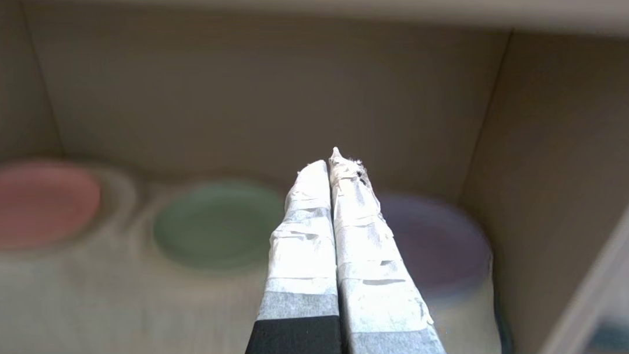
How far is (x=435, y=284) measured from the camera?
44.0 cm

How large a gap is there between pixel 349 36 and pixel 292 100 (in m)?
0.133

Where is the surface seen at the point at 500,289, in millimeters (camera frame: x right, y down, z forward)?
(236, 143, 477)

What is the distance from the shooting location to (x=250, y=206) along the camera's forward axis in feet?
1.911

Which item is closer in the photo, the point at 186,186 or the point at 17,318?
the point at 17,318

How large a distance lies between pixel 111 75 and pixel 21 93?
0.490 ft

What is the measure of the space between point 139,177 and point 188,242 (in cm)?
25.2

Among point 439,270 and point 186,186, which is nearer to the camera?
point 439,270

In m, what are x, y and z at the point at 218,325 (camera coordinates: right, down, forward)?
(-0.113, 0.175, 0.429)

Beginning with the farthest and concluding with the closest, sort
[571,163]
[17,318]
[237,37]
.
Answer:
[237,37] > [17,318] > [571,163]

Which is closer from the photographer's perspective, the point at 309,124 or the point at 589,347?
the point at 589,347

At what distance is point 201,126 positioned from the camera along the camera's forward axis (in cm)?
66.6

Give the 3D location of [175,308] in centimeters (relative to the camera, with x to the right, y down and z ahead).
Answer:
(-16.5, 15.6, 43.3)

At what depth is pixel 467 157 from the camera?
2.118 feet

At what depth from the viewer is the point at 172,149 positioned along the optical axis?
0.692m

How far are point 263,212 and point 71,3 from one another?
45.6 cm

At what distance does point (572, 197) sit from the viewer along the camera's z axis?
36.3 centimetres

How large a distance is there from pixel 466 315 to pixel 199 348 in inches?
12.39

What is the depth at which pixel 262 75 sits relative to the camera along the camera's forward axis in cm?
61.4

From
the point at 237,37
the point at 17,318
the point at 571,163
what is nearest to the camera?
the point at 571,163

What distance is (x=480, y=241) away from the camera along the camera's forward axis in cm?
47.7

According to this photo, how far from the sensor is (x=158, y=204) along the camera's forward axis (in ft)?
1.866

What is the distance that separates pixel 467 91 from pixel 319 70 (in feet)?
0.771
